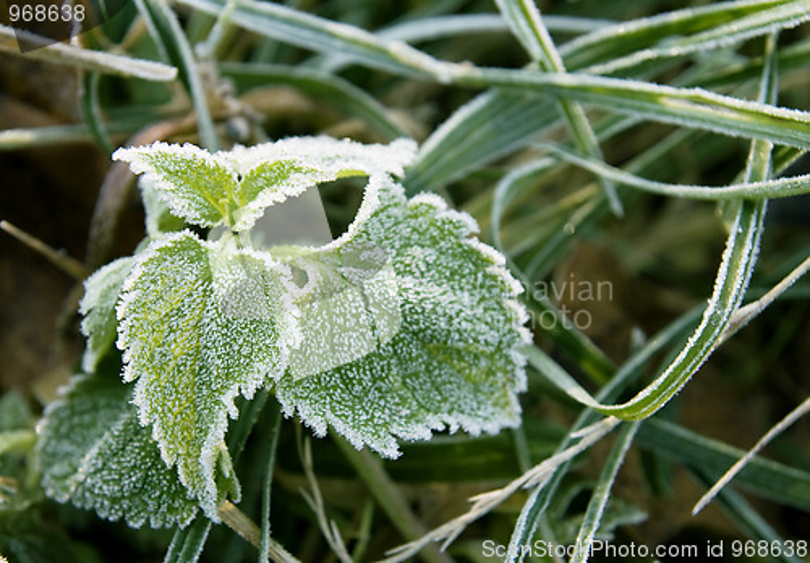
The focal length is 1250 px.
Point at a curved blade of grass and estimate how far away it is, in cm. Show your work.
Location: (721, 292)
Endpoints: (640, 418), (773, 36)
Size in pixels = sqrt((773 - 640)^2 + (418 - 36)^2) = 404 px
Physical size: about 7.0 cm
Depth = focal length * physical size / size in pixels = 1250 * 7.0 / 404 = 21.7 cm
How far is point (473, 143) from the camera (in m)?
0.264
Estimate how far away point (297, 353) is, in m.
0.205
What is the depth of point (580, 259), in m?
0.324
